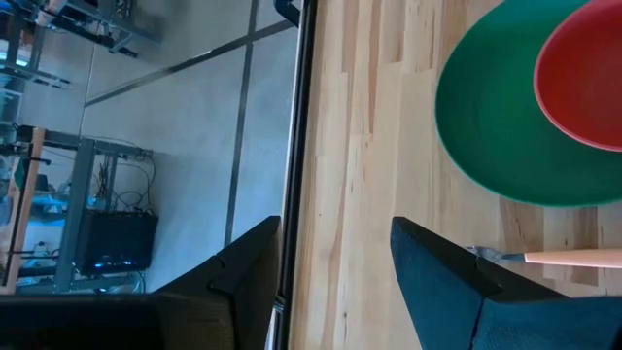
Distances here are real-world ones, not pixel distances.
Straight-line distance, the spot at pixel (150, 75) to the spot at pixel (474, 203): 3.8 metres.
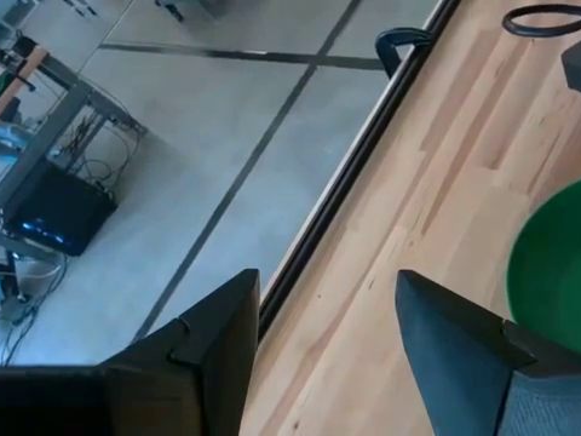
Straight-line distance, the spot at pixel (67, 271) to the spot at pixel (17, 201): 0.6 metres.
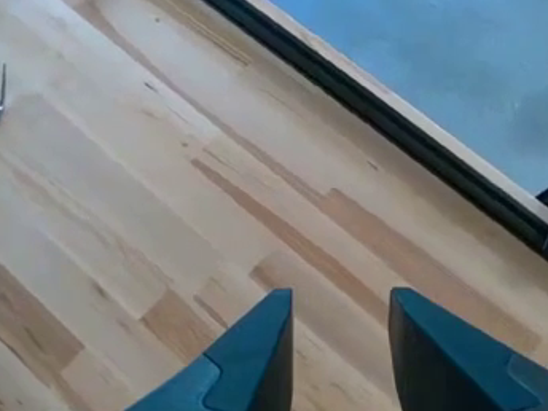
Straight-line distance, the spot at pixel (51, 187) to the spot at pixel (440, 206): 0.4 metres.
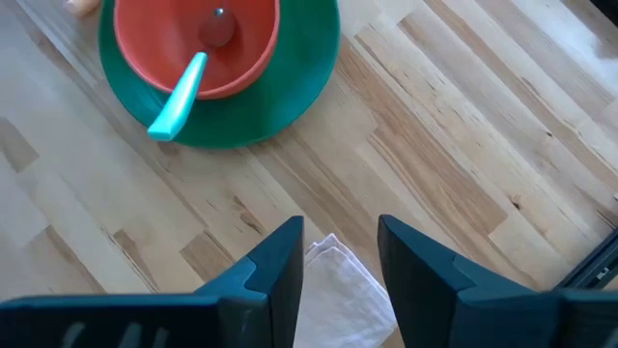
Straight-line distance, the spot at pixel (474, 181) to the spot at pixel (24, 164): 0.5 metres.
